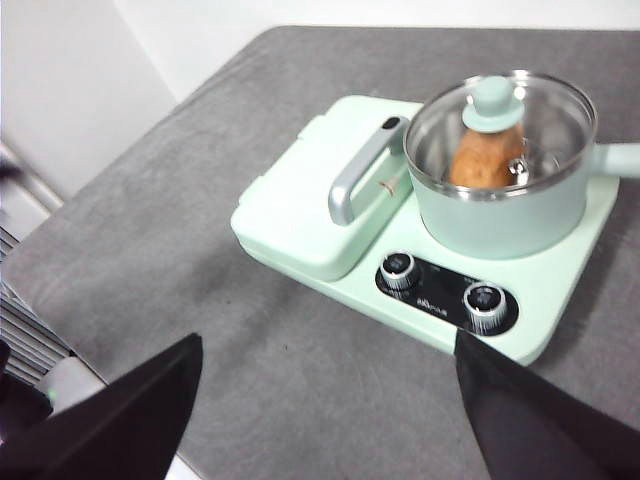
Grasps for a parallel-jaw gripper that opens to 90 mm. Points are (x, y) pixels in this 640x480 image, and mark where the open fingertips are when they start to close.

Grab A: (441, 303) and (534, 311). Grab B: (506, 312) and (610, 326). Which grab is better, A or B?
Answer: A

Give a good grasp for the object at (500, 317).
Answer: [[451, 310], [521, 307]]

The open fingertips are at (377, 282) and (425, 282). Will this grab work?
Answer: Yes

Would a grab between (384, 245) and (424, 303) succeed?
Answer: Yes

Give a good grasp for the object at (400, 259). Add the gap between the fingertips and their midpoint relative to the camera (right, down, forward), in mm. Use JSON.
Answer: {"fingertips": [[367, 263], [436, 286]], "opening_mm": 75, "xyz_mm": [69, 34, 430]}

